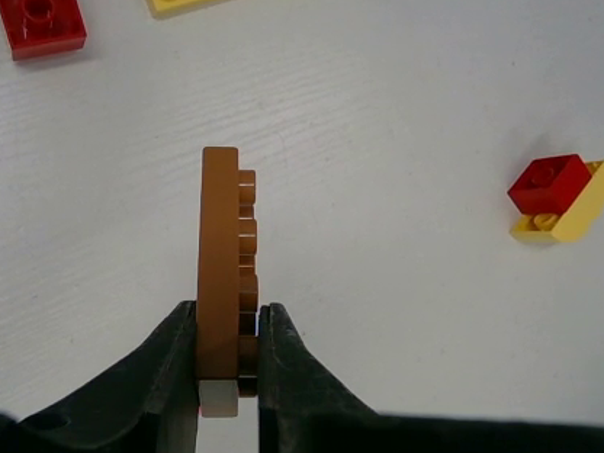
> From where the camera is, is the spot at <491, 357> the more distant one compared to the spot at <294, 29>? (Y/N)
Y
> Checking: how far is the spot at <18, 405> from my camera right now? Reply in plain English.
23.8 centimetres from the camera.
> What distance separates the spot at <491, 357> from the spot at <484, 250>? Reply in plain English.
Around 6.7 centimetres, point to point.
